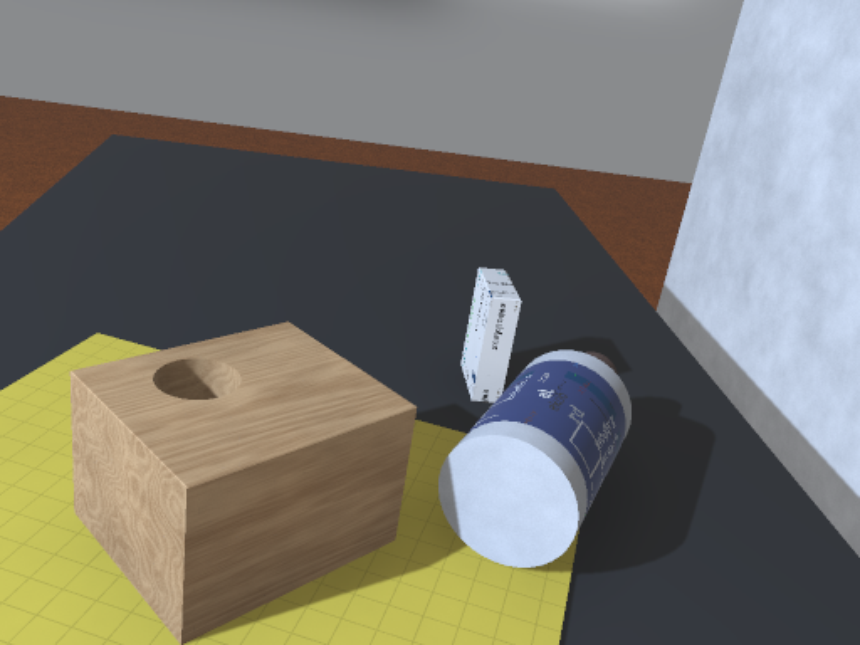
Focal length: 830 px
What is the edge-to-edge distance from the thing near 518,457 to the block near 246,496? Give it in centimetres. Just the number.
1.8

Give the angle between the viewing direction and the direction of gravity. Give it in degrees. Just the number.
66

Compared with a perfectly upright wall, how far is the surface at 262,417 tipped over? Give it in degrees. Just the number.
90

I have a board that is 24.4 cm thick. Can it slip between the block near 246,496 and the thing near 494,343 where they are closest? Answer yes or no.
no

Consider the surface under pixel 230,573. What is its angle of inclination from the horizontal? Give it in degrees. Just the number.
90

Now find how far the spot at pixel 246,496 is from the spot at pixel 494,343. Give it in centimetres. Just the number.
23.8

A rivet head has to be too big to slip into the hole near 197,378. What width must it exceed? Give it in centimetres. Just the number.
3.7

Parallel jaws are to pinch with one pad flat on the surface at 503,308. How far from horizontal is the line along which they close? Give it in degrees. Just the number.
1

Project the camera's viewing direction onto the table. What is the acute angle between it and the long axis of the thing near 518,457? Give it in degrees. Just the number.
21

